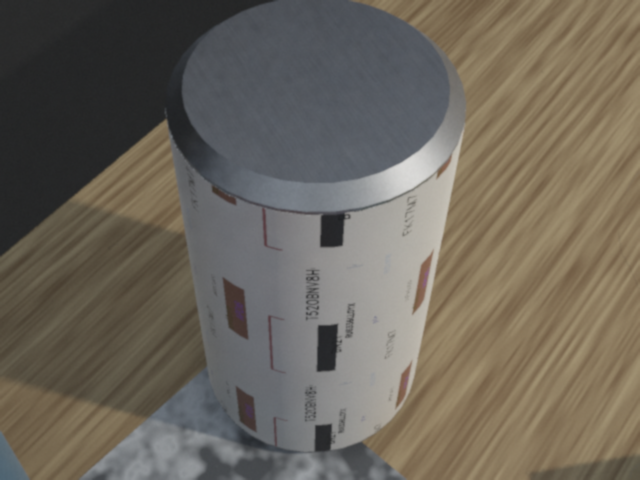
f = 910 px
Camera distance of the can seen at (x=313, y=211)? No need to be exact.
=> It's 7 inches away.
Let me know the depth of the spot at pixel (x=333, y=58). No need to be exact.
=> It's roughly 8 inches from the lens.
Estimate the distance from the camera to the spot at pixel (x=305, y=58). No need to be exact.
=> 8 inches.
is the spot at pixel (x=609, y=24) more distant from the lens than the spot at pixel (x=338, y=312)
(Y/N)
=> Y
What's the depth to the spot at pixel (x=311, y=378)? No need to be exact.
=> About 9 inches.
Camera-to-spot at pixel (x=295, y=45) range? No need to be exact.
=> It's roughly 8 inches from the lens.
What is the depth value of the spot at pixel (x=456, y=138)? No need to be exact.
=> Depth: 8 inches.
